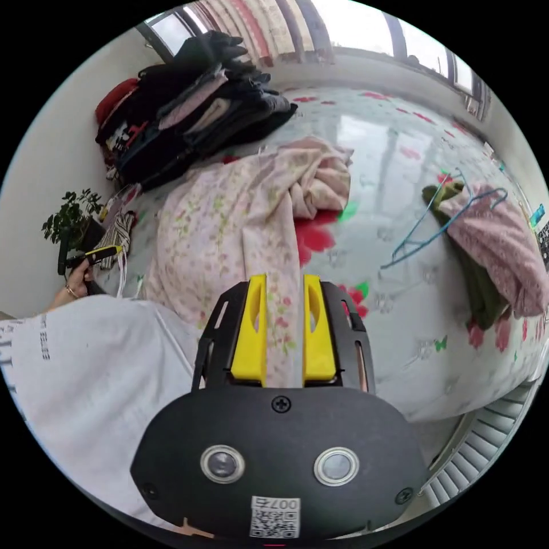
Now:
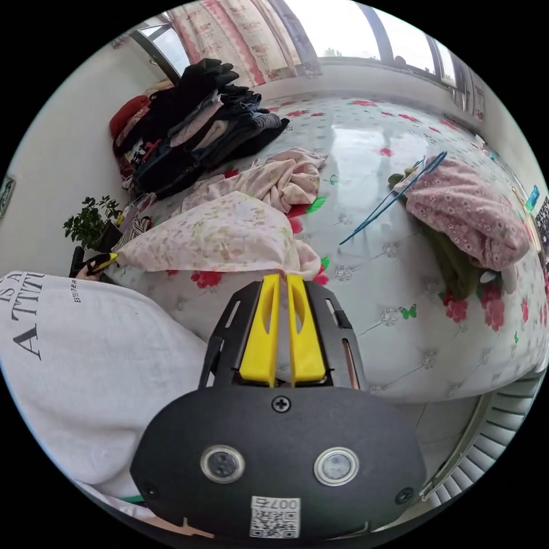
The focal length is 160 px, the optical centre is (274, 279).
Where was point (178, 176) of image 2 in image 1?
[167, 164]
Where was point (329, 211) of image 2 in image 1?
[365, 222]
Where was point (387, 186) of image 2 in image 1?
[421, 197]
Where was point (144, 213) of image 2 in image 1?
[128, 206]
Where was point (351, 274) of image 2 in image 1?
[392, 305]
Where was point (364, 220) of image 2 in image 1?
[404, 238]
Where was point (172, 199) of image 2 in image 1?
[160, 191]
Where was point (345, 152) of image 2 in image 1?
[369, 149]
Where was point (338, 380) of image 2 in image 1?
on the gripper
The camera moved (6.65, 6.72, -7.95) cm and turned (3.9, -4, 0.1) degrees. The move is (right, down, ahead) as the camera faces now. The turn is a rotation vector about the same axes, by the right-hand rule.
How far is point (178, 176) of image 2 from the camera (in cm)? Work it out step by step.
Same point in image 1: (167, 164)
Lens distortion: too large to triangulate
Estimated depth ≈ 63.6 cm
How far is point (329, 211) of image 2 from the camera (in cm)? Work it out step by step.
Same point in image 1: (365, 222)
Lens distortion: too large to triangulate
Estimated depth ≈ 35.1 cm
